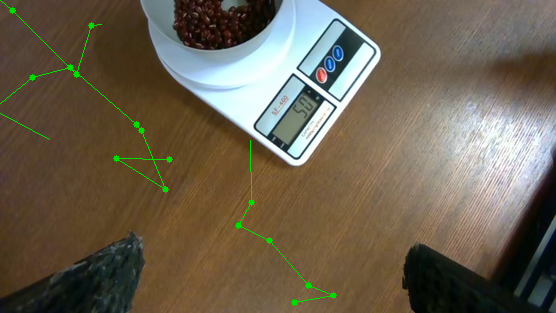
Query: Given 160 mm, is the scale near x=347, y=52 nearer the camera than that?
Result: No
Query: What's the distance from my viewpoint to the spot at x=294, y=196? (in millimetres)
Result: Around 291 mm
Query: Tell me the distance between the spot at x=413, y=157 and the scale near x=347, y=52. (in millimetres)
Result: Around 128 mm
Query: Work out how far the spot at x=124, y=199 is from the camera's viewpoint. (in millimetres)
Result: Around 291 mm
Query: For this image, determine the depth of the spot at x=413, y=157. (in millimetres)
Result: Around 294 mm
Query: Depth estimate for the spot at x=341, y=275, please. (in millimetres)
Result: Around 282 mm
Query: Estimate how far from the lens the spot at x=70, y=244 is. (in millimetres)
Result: Around 287 mm
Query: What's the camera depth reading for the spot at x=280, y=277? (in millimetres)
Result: Around 282 mm
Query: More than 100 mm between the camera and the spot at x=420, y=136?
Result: Yes
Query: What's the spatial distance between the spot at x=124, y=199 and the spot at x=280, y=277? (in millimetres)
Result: Around 179 mm
